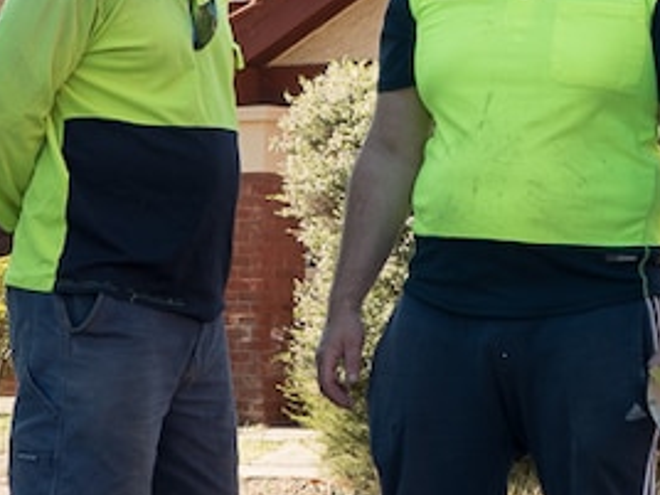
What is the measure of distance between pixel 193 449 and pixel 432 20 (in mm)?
1013

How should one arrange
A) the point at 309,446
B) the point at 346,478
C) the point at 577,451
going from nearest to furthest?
1. the point at 577,451
2. the point at 346,478
3. the point at 309,446

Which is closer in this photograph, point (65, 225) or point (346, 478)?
point (65, 225)

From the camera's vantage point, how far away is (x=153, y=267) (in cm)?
410

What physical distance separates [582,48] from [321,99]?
6771mm

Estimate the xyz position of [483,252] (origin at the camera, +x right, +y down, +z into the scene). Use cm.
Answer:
(29, 1, 392)

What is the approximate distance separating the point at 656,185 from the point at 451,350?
0.50 m

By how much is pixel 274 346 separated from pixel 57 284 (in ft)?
36.8

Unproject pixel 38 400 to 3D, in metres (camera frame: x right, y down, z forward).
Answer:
(-0.55, 0.29, 4.02)

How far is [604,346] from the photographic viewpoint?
3.83 meters

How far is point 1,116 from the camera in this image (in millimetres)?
4037

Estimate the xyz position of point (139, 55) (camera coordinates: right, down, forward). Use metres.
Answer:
(-0.37, -0.37, 4.13)

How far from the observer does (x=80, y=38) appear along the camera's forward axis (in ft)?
13.3

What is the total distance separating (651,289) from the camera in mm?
3909

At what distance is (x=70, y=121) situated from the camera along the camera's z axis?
13.5ft

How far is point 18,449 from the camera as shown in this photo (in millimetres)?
3997

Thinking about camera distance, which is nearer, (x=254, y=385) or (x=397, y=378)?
(x=397, y=378)

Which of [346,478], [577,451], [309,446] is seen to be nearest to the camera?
[577,451]

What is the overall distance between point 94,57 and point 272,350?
11.1 metres

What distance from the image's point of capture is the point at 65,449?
3959 millimetres

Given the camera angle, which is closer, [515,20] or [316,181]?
[515,20]

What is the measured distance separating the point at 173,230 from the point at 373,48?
34.7ft

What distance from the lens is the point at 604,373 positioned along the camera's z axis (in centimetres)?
382
